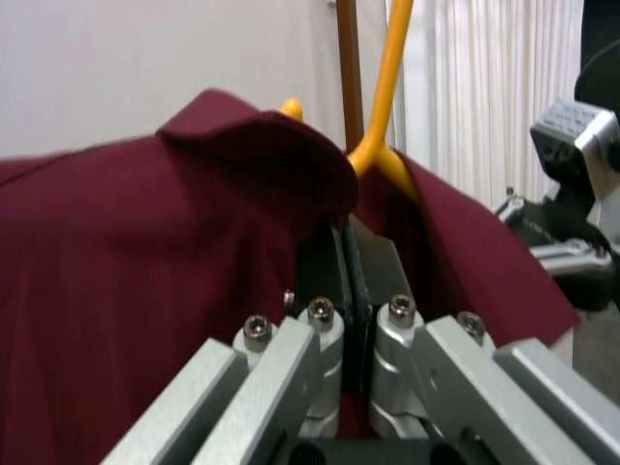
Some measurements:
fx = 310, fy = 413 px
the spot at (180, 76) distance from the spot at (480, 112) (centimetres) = 80
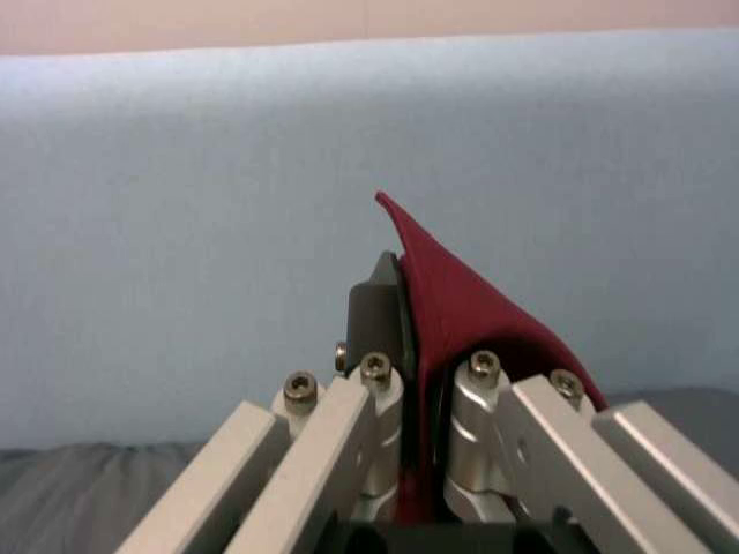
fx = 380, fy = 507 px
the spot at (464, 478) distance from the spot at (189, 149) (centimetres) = 41
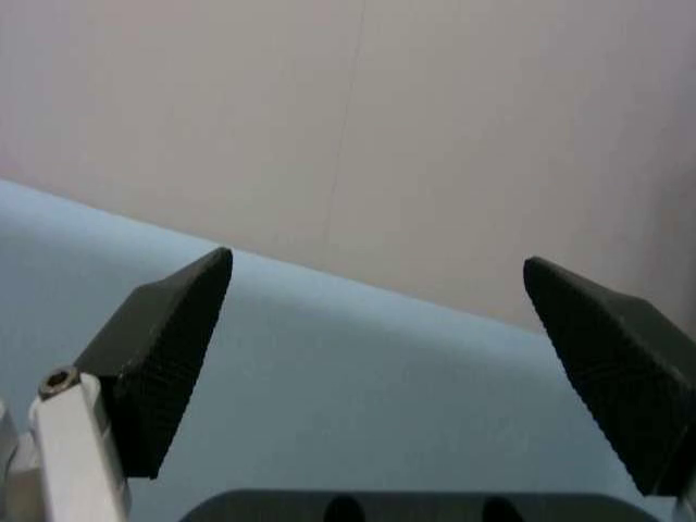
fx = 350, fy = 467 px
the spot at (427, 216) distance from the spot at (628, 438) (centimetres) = 61
